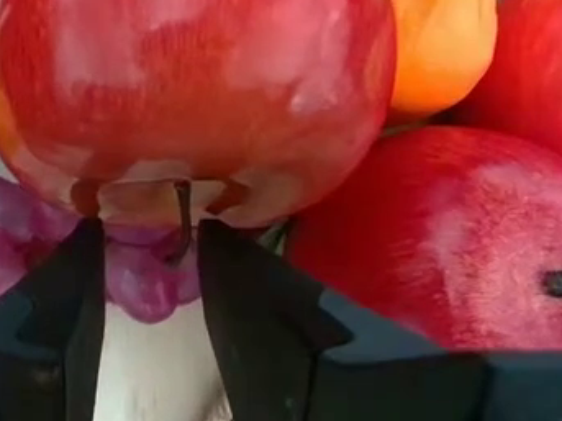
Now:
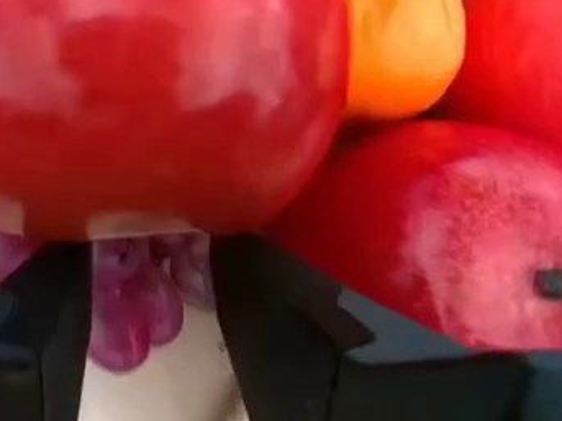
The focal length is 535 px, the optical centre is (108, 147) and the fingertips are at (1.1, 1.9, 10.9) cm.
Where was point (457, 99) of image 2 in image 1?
[482, 100]
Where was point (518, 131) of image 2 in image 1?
[538, 143]
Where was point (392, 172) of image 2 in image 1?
[418, 175]
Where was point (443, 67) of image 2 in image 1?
[472, 67]
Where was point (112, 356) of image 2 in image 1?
[143, 307]
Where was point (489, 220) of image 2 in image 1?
[507, 223]
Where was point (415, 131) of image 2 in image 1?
[442, 137]
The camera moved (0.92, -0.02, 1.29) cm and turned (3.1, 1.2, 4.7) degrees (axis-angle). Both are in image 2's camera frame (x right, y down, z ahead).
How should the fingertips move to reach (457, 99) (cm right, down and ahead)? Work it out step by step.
Same point in image 1: (482, 100)
Lens distortion: small
Corrected for the turn = (482, 100) rotated by (-3.1, -1.2, -4.7) degrees = (460, 100)
Disparity in x = 460 - 457 = 3 px, too small to triangulate
Estimated depth: about 13.3 cm
Right of the camera = (x - centre x) * depth / focal length = (457 - 108) * 13.3 / 535 = 8.7 cm
Down from the camera = (y - centre y) * depth / focal length = (99 - 147) * 13.3 / 535 = -1.2 cm
From the fingertips = (right, down, depth) - fingertips = (8.7, -1.2, 13.3) - (1.1, 1.9, 10.9) = (7.6, -3.1, 2.4) cm
Between the fingers? no
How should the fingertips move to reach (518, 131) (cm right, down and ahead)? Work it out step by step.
Same point in image 1: (538, 143)
Lens distortion: small
Corrected for the turn = (538, 143) rotated by (-3.1, -1.2, -4.7) degrees = (519, 138)
Disparity in y = 138 - 131 = 7 px, too small to triangulate
Estimated depth: about 12.4 cm
Right of the camera = (x - centre x) * depth / focal length = (518 - 108) * 12.4 / 535 = 9.5 cm
Down from the camera = (y - centre y) * depth / focal length = (131 - 147) * 12.4 / 535 = -0.4 cm
From the fingertips = (right, down, depth) - fingertips = (9.5, -0.4, 12.4) - (1.1, 1.9, 10.9) = (8.4, -2.3, 1.5) cm
Between the fingers? no
